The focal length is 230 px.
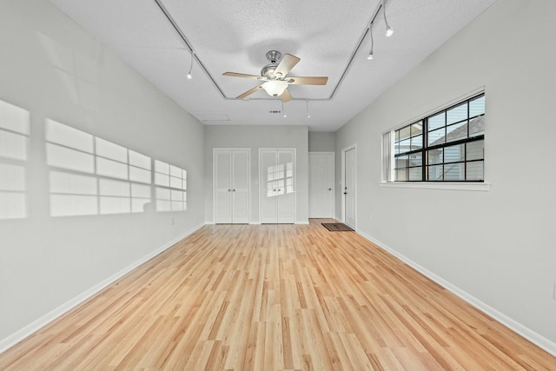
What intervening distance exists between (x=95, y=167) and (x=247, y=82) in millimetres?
2340

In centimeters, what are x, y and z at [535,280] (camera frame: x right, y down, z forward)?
(188, 69, 168)

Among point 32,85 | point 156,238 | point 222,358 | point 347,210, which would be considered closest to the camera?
point 222,358

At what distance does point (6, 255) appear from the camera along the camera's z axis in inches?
63.7

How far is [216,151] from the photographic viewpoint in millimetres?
6289

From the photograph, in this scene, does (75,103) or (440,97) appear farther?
(440,97)

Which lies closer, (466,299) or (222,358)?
(222,358)

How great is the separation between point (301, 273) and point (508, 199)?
7.05 ft

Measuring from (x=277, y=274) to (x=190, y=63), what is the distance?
2.92 m

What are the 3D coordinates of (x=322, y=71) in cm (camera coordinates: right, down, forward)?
(62, -158, 319)

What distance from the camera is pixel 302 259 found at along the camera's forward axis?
3.45 m

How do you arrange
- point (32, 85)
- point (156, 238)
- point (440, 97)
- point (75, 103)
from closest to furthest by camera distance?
point (32, 85)
point (75, 103)
point (440, 97)
point (156, 238)

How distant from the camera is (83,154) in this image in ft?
7.53

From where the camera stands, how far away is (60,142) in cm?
205

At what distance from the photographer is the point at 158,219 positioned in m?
3.75

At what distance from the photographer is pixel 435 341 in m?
1.68

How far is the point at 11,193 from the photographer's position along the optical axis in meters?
1.65

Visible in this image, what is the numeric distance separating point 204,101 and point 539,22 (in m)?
4.25

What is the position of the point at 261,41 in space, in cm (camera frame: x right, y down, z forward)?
(-18, -157, 250)

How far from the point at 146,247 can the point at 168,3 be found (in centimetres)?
301

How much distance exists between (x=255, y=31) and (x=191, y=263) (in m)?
3.01

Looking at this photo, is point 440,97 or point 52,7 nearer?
point 52,7

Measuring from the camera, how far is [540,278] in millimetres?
1652
